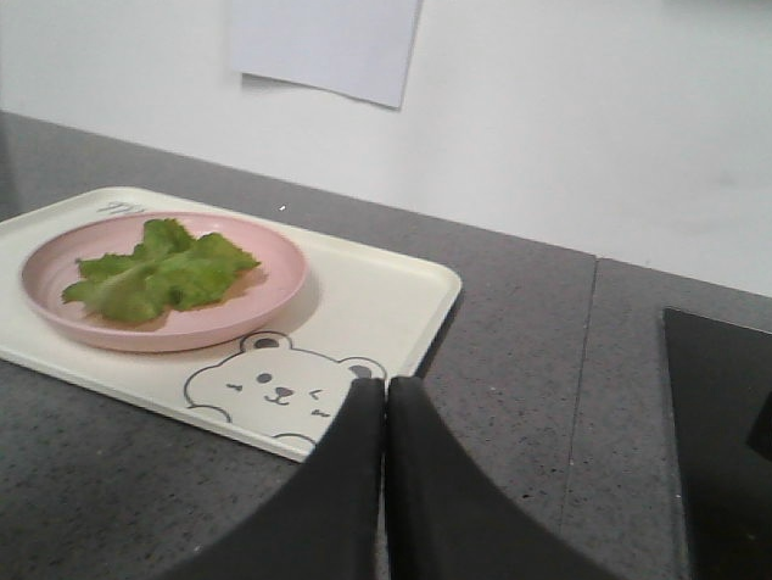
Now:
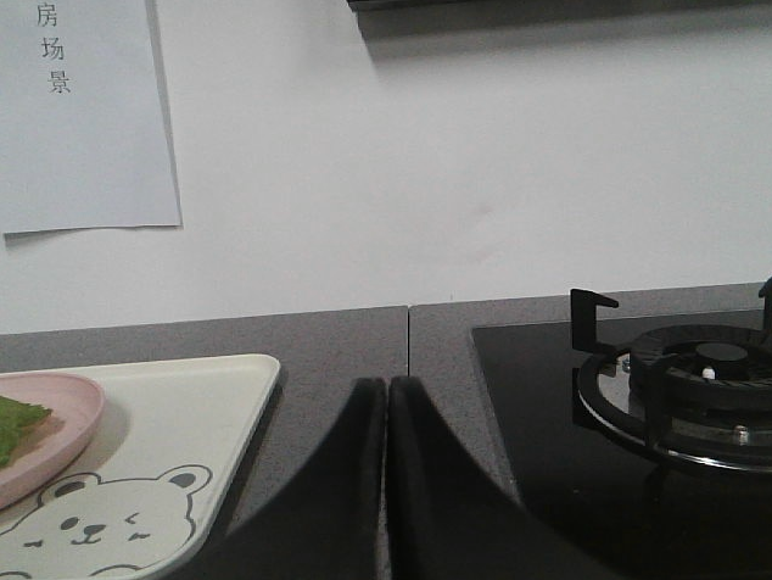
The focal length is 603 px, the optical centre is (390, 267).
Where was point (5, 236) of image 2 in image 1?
[242, 75]
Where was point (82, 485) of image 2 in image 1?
[276, 344]
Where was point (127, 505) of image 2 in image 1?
[312, 378]
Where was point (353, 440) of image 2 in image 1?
on the gripper
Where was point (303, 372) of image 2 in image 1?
[480, 297]
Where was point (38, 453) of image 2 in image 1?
[244, 300]
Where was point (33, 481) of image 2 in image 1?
[240, 329]
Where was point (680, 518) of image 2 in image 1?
out of view
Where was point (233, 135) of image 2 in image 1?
[478, 29]
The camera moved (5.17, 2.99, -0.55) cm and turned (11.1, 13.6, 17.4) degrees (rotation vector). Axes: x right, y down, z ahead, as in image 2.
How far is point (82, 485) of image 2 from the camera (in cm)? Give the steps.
Match in image 1: (276, 344)
Lens distortion: small
Without the rotation = (276, 344) rotated by (-11.1, -13.6, -17.4) degrees = (161, 535)
Parallax in x = 161 − 82 = 79 px
Pixels from centre = 161 − 390 = -229 px
Depth = (focal length × move right − pixels from centre × move ahead) ÷ parallax = (603 × 5.17 − (-229) × (-0.55)) ÷ 79 = (3117.51 − 125.95) ÷ 79 = 2991.56 ÷ 79 = 37.9 cm
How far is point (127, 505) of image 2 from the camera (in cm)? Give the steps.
Match in image 1: (312, 378)
Lens distortion: small
Without the rotation = (312, 378) rotated by (-11.1, -13.6, -17.4) degrees = (212, 558)
Parallax in x = 212 − 127 = 85 px
Pixels from centre = 212 − 390 = -178 px
Depth = (focal length × move right − pixels from centre × move ahead) ÷ parallax = (603 × 5.17 − (-178) × (-0.55)) ÷ 85 = (3117.51 − 97.9) ÷ 85 = 3019.61 ÷ 85 = 35.5 cm
